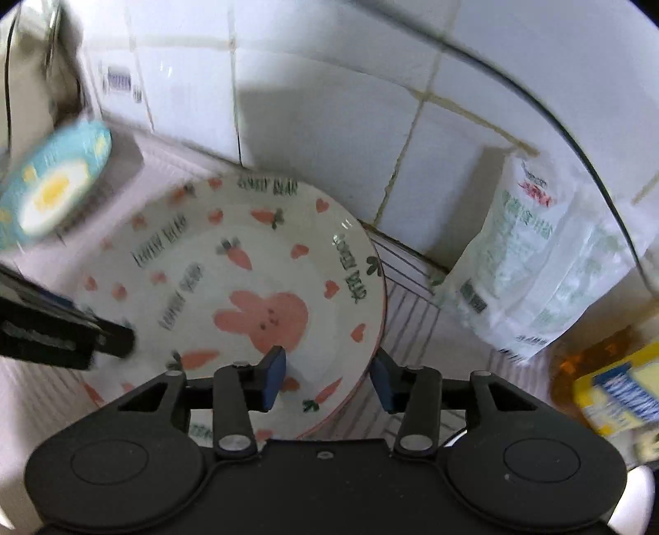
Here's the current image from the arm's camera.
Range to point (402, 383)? 9.6 cm
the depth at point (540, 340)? 16.5 cm
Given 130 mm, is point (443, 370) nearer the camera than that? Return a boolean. false
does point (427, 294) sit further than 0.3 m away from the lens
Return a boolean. false
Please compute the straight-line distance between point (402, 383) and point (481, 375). 2.7 cm
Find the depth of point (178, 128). 27.4 cm
